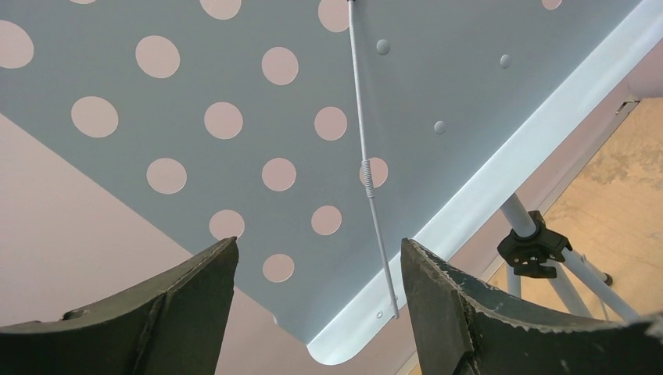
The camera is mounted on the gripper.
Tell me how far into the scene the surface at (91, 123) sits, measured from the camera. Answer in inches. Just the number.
6.4
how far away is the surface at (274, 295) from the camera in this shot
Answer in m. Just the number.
0.216
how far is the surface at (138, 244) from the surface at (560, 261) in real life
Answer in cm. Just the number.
53.7
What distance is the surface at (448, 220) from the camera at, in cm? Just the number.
22.9
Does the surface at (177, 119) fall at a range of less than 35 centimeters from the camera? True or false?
true
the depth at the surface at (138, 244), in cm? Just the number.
49.7
